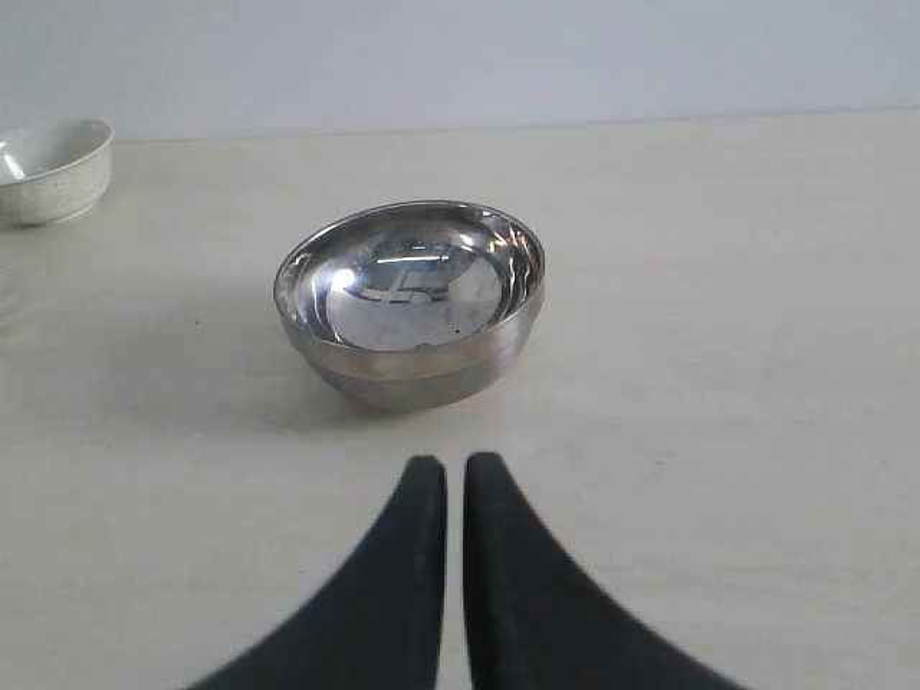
(1) How far do the arm's fingertips sit from the smooth bowl at [410, 301]?
A. 28.1 centimetres B. 6.6 centimetres C. 57.7 centimetres D. 13.6 centimetres
Solution: A
